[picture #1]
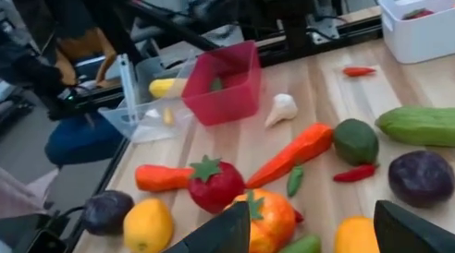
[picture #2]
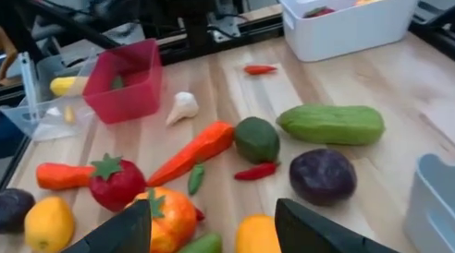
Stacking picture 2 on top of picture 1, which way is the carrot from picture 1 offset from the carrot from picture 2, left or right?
right
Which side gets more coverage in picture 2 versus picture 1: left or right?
right
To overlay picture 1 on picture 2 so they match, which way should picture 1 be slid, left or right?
left
